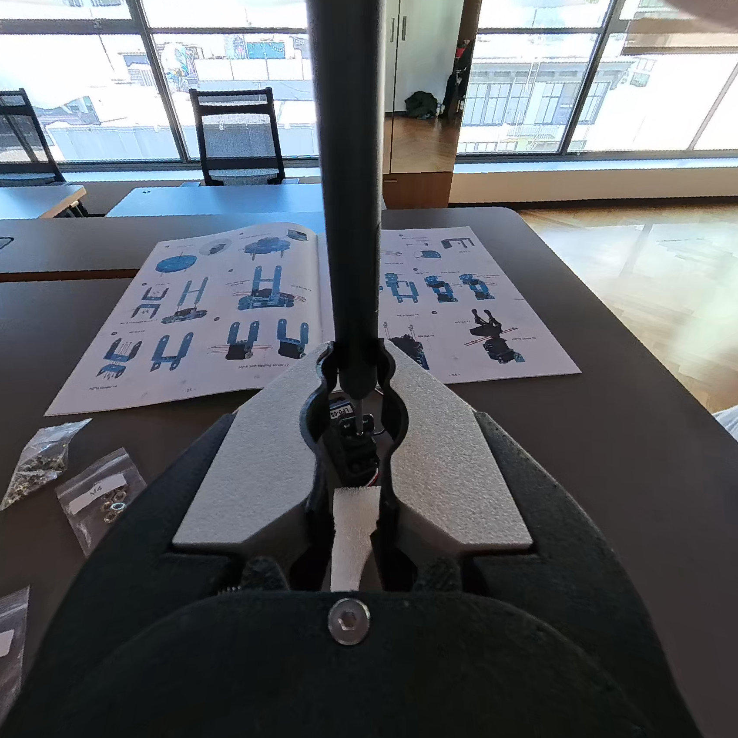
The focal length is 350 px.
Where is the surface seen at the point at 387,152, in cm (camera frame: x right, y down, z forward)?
(12.9, -156.0, 257.1)

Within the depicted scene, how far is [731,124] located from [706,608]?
16.277ft

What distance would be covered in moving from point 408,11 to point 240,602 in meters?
2.929

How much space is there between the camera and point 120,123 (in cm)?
281.9

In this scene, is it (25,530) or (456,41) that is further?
(456,41)

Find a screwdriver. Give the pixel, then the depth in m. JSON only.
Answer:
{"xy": [347, 162], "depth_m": 0.086}

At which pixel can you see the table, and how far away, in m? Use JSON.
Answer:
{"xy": [620, 479], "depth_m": 0.224}

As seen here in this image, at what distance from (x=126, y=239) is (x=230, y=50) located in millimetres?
3110

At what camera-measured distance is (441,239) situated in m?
0.466

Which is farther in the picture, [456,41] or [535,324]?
[456,41]

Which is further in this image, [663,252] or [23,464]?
[663,252]

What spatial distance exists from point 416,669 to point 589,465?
23.2 cm

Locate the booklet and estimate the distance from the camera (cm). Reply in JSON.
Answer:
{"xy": [231, 311], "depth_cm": 32.7}

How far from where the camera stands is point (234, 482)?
74mm

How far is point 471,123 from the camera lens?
312.3 centimetres

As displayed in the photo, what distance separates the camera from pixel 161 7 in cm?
239.6

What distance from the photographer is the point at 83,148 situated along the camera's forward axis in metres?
2.902

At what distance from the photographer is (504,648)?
1.85 inches

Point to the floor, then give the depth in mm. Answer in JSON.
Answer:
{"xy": [665, 284], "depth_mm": 2423}

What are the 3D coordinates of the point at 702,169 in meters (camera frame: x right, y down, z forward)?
(2.978, -1.778, 3.262)

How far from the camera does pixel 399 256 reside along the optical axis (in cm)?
42.9
